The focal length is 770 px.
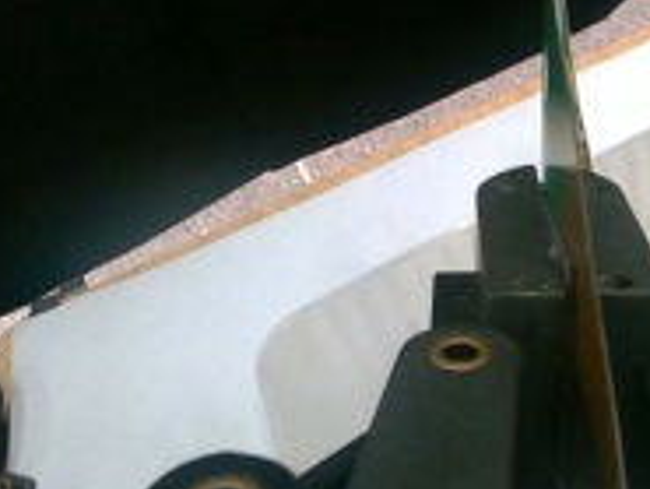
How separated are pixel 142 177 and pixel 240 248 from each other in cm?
88.6

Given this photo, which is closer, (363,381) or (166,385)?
(363,381)

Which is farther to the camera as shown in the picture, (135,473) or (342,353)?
(135,473)

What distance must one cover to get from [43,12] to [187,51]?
0.209 metres

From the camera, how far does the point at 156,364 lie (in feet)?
1.617

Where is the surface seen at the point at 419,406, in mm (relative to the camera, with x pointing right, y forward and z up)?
(8, 64, -13)

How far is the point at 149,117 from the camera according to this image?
1322 mm

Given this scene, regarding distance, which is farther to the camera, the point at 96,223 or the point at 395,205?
the point at 96,223

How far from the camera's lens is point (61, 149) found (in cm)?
130.7

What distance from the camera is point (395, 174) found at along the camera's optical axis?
544 mm

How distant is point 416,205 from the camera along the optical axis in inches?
20.15

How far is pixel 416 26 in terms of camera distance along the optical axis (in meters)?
1.341

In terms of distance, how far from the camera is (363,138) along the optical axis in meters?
1.590

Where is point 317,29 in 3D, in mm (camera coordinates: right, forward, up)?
(-10, 1302, 365)

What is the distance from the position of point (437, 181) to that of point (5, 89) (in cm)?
90.2

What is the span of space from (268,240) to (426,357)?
1.544 ft

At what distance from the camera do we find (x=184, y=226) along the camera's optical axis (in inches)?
60.76

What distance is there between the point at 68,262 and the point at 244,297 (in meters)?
1.005

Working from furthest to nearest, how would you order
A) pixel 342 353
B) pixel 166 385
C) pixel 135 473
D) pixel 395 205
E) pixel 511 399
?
pixel 395 205
pixel 166 385
pixel 135 473
pixel 342 353
pixel 511 399

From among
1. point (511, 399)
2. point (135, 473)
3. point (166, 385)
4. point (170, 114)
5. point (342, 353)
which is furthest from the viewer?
point (170, 114)

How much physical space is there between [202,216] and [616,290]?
1.455m

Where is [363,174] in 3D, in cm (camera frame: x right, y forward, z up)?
(2.9, 55.5, 5.1)

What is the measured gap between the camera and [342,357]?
14.18 inches
